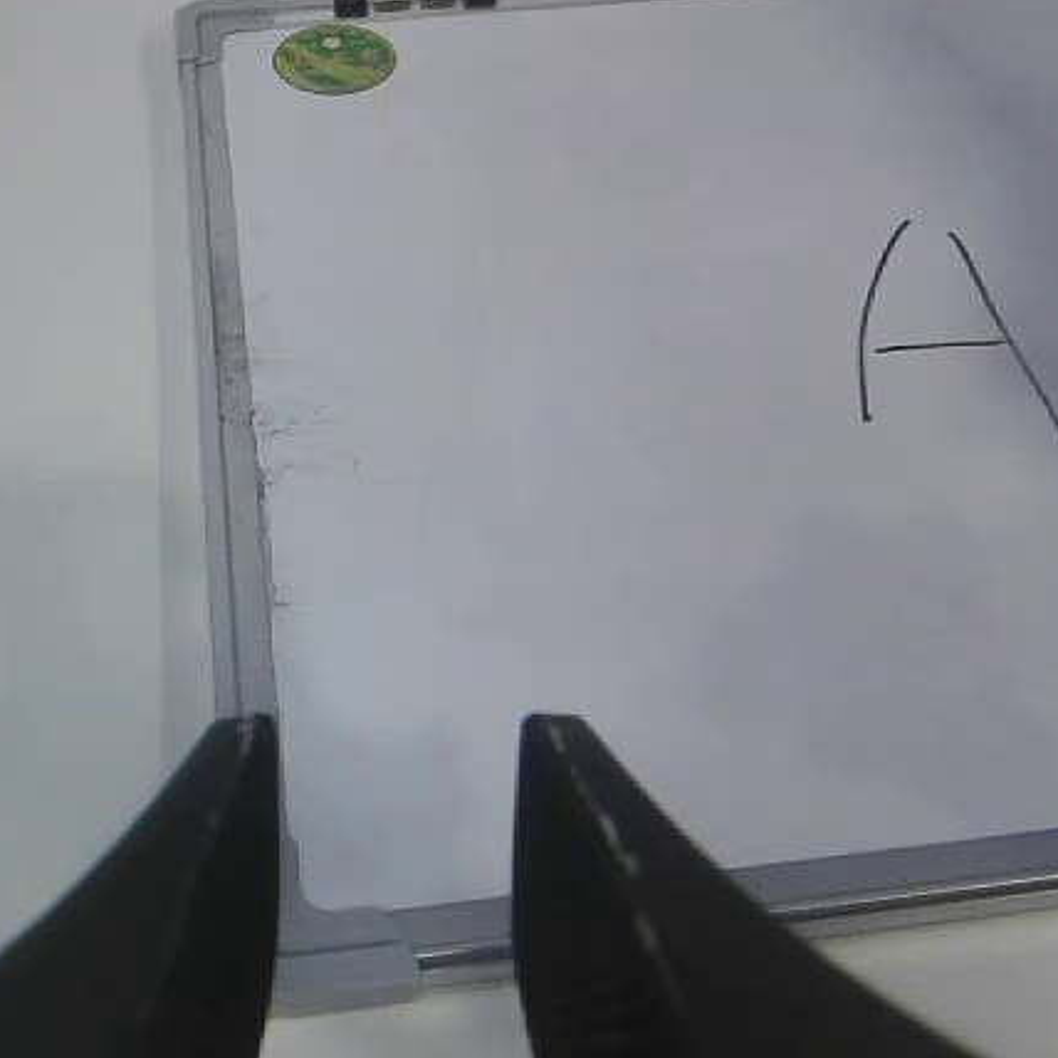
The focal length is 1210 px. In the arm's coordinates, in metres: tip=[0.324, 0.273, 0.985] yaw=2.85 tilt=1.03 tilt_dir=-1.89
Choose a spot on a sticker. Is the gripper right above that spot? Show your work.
Sticker: at (337, 63)
Where the gripper would land: below the picture
Error right in the picture ≈ -0.014 m
Error up in the picture ≈ 0.405 m
Picture right, in the arm's axes = (cos(yaw), sin(yaw)) = (cos(2.85), sin(2.85)) = (-0.958, 0.287)
Picture up, in the arm's axes = (-sin(yaw), cos(yaw)) = (-0.287, -0.958)
Move = error right * picture right + error up * picture up = -0.014 * (-0.958, 0.287) + 0.405 * (-0.287, -0.958) = (-0.103, -0.392) m
New position = tip + move = (0.324, 0.273) + (-0.103, -0.392) = (0.221, -0.119) m
Distance to move = sqrt((-0.103)^2 + (-0.392)^2) = 0.405 m
Lined up (within 0.02 m)? 0.405 >= 0.02, so no
